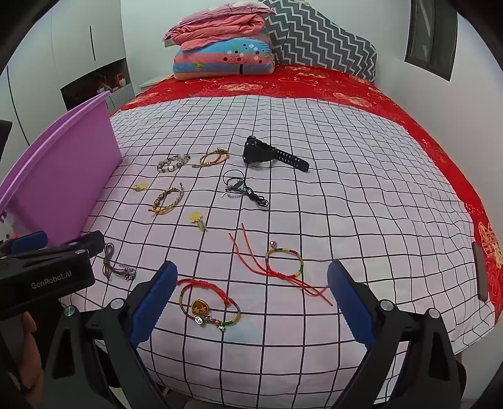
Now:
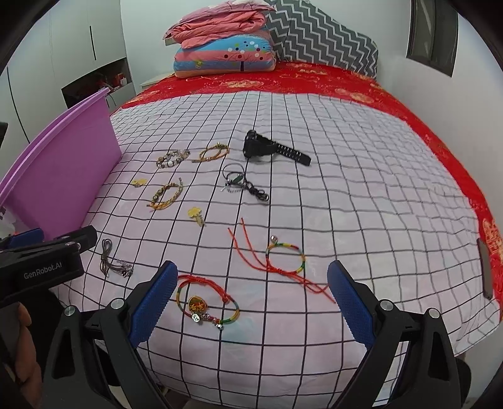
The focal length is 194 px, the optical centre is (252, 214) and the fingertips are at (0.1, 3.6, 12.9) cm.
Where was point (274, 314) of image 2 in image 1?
[274, 316]
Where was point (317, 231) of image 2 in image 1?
[315, 236]
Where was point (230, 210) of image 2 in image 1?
[230, 216]
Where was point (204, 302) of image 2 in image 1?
[206, 305]
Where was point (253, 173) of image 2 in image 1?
[253, 179]
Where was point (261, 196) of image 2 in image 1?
[261, 202]
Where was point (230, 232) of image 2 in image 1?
[231, 237]
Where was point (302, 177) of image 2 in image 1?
[300, 183]
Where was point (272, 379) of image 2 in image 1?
[272, 379]
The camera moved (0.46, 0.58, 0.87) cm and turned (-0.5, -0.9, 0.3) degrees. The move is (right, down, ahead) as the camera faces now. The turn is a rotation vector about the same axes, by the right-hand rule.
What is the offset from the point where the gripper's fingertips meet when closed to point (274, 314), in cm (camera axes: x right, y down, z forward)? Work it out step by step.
Same point in image 1: (274, 316)
Lens distortion: too large to triangulate
Depth by eye ≈ 19.7 cm
Right of the camera ≈ 2.5 cm
Down from the camera ≈ 11.3 cm
From the fingertips = (right, down, depth) − fingertips = (2.5, 11.3, 19.7) − (0.1, 3.6, 12.9) = (2.4, 7.7, 6.8) cm
Between the fingers? no
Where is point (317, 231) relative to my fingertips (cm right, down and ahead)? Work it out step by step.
Same point in image 1: (315, 236)
Lens distortion: small
With the camera's turn undone = (315, 236) rotated by (0.5, 0.9, -0.3) degrees = (318, 234)
Parallax in y = 234 − 231 = 3 px, too small to triangulate
Depth by eye ≈ 26.5 cm
Right of the camera ≈ 9.3 cm
Down from the camera ≈ 2.4 cm
From the fingertips = (right, down, depth) − fingertips = (9.3, 2.4, 26.5) − (0.1, 3.6, 12.9) = (9.2, -1.2, 13.6) cm
Between the fingers? no
